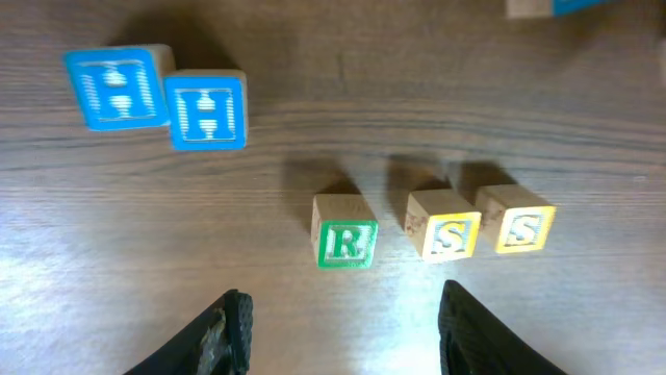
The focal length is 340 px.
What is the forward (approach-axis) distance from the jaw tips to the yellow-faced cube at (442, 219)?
Roughly 89 millimetres.
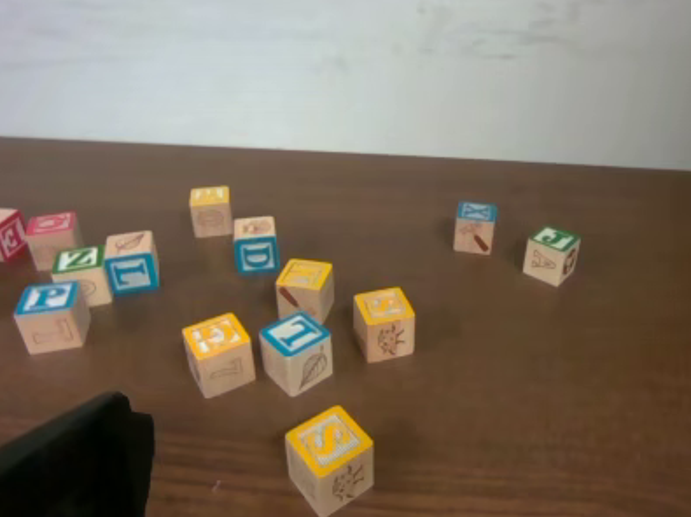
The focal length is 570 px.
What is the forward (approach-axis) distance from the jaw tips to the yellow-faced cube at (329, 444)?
Roughly 120 millimetres.
